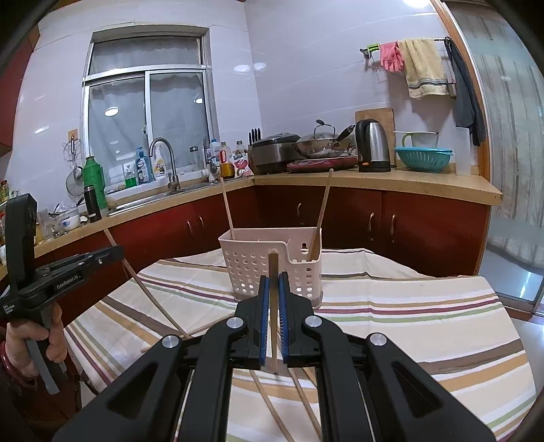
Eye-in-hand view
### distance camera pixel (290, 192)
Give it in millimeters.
950 mm

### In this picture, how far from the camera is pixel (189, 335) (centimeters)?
33.2 cm

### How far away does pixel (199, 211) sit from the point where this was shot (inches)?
37.6 in

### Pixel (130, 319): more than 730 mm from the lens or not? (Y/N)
N

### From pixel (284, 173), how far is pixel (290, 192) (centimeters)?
19.2 cm

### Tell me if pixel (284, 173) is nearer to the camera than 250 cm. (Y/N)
Y

